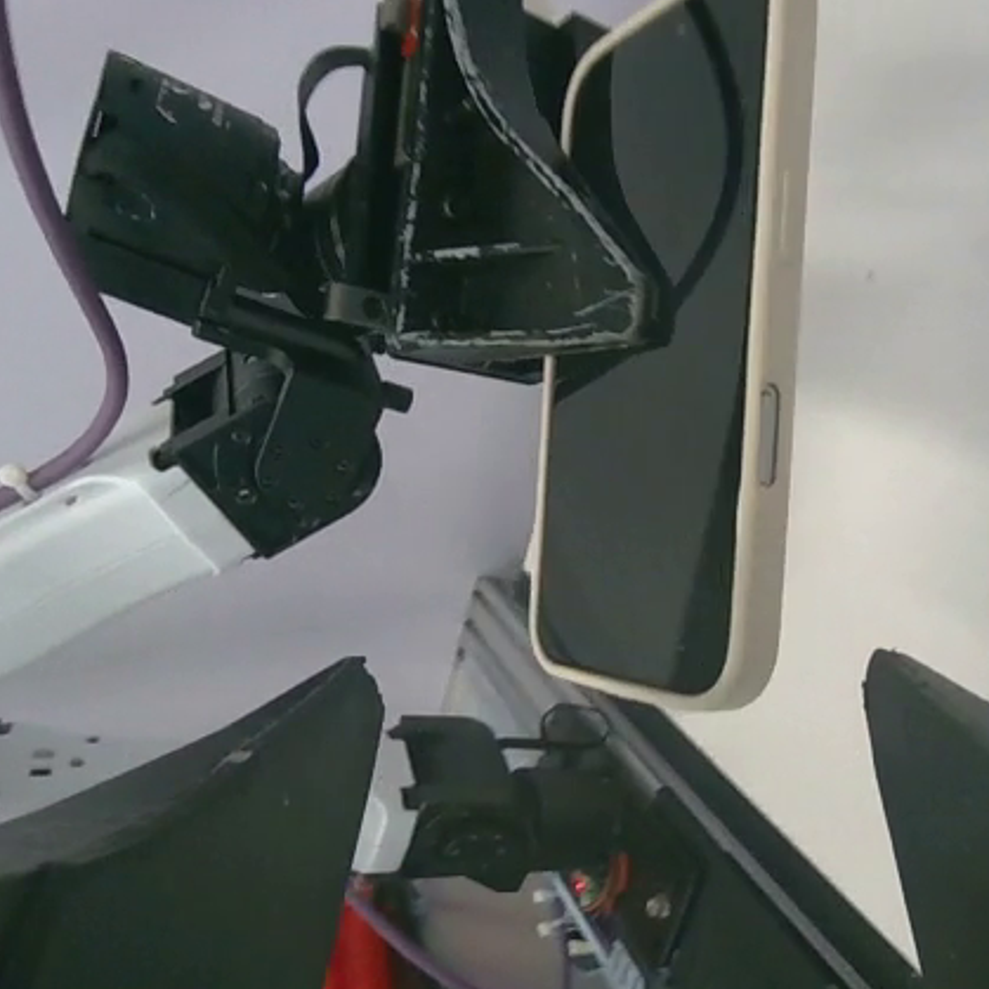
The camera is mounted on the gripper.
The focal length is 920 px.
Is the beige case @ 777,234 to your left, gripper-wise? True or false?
False
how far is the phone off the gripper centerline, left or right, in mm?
Right: 7 millimeters
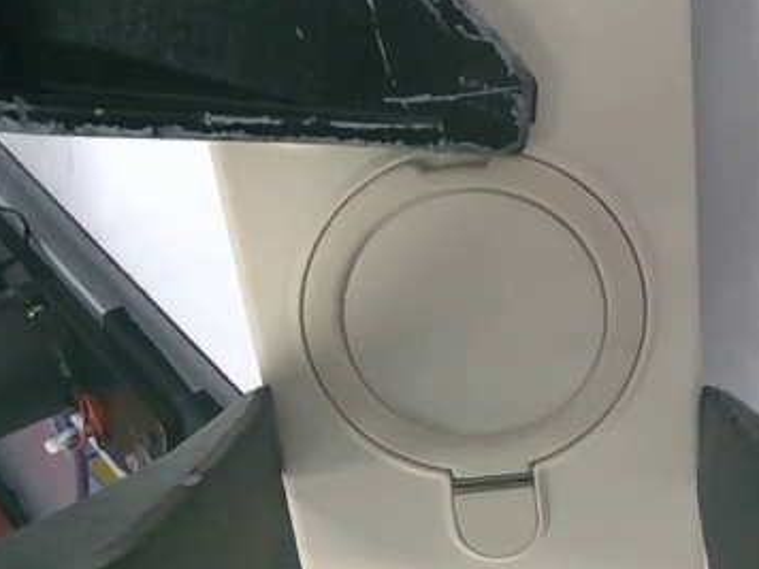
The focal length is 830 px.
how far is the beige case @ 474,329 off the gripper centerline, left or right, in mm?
Left: 3 millimeters
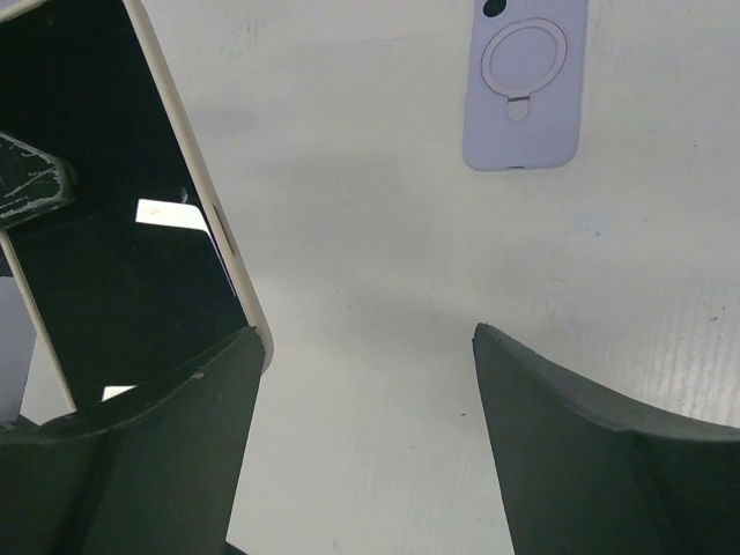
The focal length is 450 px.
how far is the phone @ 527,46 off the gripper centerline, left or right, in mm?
Right: 107 millimeters
